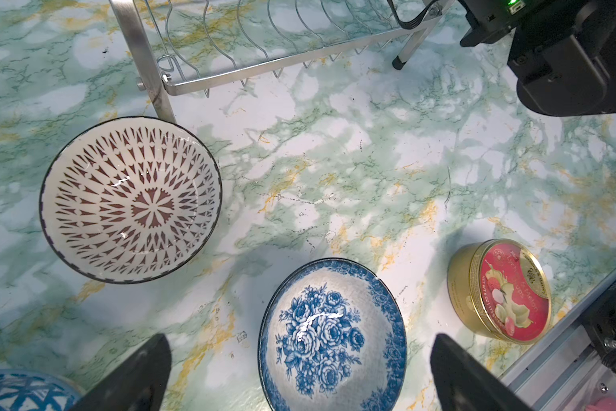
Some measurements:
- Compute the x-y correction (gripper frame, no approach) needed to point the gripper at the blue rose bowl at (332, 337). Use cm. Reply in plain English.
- The in-plane displacement from the gripper axis to the blue rose bowl at (332, 337) amounts to 3.4 centimeters to the right and 13.3 centimeters down.
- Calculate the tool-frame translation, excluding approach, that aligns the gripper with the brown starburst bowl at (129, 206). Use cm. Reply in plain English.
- You'd move 14.1 centimeters to the left and 2.2 centimeters down.
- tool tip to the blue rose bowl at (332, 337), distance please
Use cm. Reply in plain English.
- 17.2 centimeters in a straight line.
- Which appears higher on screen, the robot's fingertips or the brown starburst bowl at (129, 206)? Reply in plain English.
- In the shot, the brown starburst bowl at (129, 206) appears higher than the robot's fingertips.
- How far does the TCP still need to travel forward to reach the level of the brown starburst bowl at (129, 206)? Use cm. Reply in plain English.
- 13.8 centimeters in the pointing direction.
